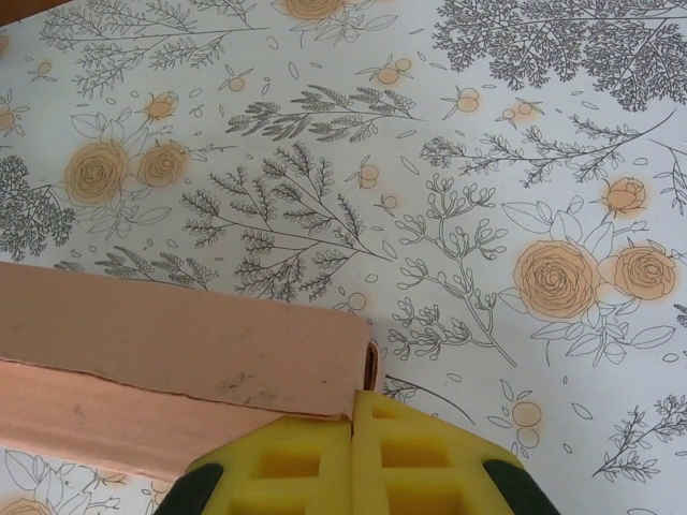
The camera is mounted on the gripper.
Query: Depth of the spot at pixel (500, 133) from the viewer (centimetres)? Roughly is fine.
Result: Around 22 cm.
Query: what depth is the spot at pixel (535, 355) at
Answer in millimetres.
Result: It's about 196 mm away.
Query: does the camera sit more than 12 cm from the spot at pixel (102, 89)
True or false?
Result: True
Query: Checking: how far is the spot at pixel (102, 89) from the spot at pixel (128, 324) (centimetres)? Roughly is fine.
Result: Close to 21 cm.
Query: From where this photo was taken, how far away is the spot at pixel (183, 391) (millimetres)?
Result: 94 mm or so.
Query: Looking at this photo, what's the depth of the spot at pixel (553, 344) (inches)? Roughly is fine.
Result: Its depth is about 8 in.
